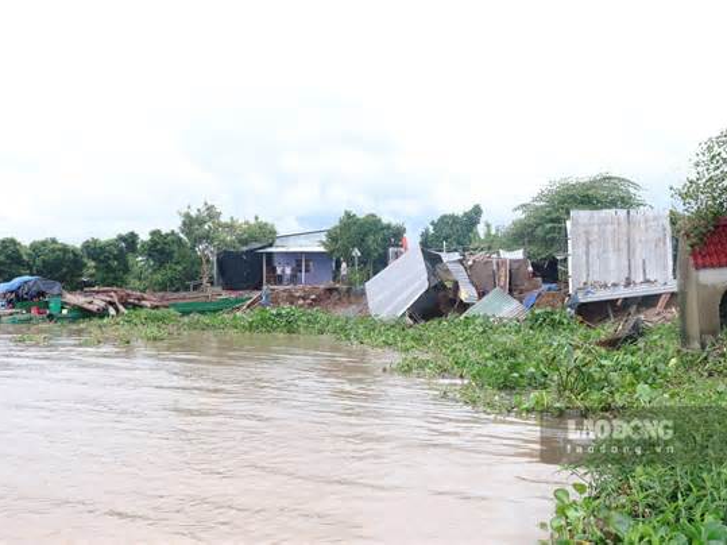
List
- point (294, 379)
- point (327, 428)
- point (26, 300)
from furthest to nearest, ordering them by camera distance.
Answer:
1. point (26, 300)
2. point (294, 379)
3. point (327, 428)

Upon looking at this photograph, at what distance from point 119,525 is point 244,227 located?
4060 centimetres

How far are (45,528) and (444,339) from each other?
11.0 meters

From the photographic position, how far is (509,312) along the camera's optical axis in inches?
692

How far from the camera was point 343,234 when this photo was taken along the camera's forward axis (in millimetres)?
34477

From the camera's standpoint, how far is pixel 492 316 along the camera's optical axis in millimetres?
17588

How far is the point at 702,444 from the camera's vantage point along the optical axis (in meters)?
3.99

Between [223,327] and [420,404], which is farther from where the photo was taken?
[223,327]

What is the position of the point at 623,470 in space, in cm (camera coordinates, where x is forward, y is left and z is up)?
(392, -151, -115)

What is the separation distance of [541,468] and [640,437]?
980 millimetres

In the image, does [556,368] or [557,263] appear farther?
[557,263]

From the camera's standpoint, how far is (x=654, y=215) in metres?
17.2

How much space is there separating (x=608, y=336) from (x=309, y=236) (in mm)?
27761

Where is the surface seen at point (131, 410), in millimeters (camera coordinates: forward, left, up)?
(7966, 2685, -1602)

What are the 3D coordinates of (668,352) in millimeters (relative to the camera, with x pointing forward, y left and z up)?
(9404, -4259, -1121)

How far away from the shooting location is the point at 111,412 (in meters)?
7.92

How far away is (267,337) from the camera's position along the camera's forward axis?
1851 centimetres

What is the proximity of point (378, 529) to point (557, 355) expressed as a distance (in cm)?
540

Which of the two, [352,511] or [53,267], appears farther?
[53,267]

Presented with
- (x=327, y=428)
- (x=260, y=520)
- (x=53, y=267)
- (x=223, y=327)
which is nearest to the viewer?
(x=260, y=520)

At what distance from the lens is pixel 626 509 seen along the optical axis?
354cm

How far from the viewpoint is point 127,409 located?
8054mm

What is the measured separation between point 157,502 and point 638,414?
3780 millimetres
